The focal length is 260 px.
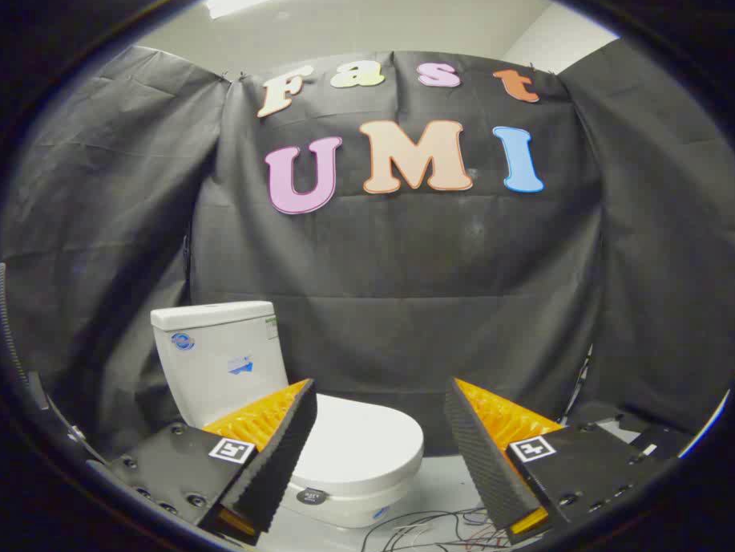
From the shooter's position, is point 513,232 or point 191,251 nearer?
point 513,232

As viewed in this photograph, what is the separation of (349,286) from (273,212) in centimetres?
40.2

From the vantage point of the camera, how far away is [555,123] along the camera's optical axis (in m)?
0.648

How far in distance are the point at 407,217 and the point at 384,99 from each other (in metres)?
0.529

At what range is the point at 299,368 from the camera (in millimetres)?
861

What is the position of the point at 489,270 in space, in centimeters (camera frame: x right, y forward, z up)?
(38.0, 76.2, 2.1)

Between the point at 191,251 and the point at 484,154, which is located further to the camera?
the point at 191,251

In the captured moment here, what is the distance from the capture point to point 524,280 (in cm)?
75.5

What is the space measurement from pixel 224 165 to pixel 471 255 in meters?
1.020

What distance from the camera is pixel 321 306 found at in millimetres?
846

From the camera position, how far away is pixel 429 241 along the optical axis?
77.3 centimetres

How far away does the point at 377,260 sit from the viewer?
812 mm

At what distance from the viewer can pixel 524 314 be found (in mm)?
752

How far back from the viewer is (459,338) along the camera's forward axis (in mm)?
787

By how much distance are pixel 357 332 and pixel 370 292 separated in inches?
6.12

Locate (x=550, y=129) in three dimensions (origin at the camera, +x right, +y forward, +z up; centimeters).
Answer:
(67.0, 65.6, 64.9)

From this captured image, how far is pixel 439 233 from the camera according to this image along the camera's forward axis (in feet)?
2.508

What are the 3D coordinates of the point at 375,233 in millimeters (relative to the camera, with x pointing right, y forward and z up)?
(23, 798, 149)

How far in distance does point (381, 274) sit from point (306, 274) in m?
0.248

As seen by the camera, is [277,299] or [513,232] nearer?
[513,232]

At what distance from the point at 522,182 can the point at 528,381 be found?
787 millimetres
